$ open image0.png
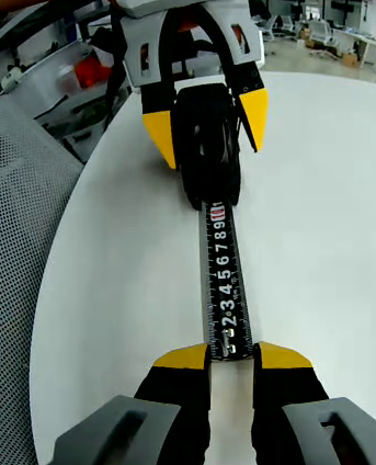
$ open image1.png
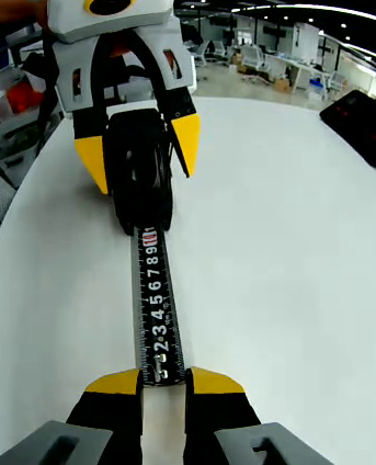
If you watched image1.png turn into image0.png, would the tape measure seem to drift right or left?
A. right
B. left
A
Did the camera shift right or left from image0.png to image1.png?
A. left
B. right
B
